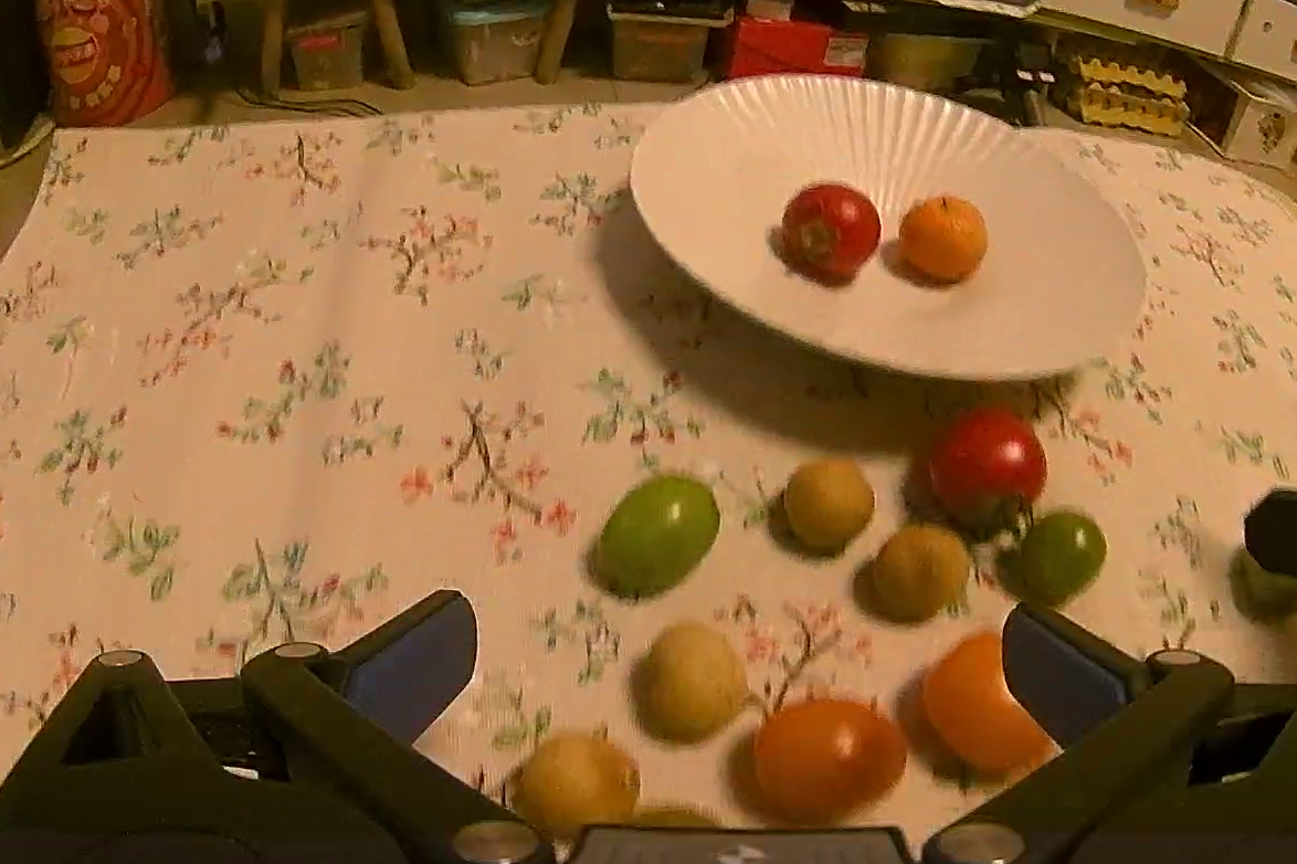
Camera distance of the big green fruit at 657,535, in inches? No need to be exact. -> Looks like 9 in.
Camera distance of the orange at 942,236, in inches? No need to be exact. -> Looks like 13 in.
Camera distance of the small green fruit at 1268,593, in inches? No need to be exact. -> Looks like 9 in.
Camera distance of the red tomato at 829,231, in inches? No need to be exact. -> Looks like 12 in.
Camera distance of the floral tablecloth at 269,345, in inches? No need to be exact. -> Looks like 10 in.
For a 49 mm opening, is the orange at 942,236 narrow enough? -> Yep.
